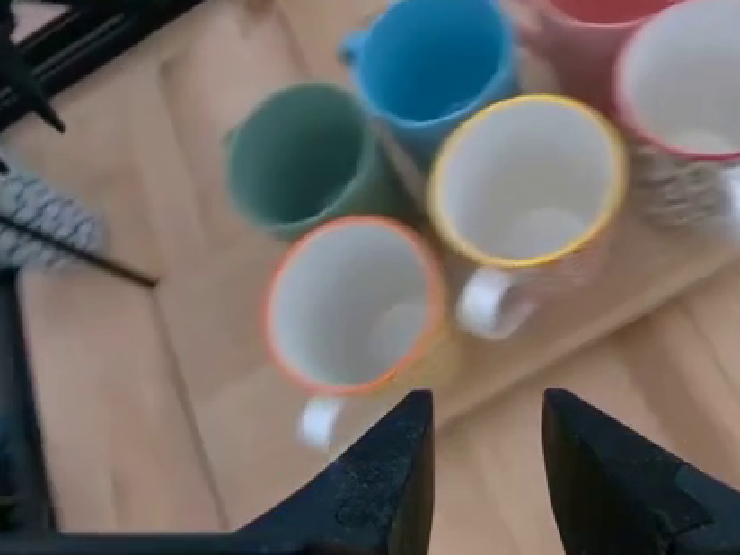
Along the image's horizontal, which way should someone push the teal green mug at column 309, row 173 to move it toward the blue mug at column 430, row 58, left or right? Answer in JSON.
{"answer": "right"}
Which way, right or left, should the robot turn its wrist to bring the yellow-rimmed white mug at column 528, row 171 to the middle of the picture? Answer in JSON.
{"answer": "right"}
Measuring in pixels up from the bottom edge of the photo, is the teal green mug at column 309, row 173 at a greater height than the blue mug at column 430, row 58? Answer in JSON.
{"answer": "no"}
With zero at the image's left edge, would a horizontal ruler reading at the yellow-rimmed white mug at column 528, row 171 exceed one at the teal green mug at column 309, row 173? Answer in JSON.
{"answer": "yes"}
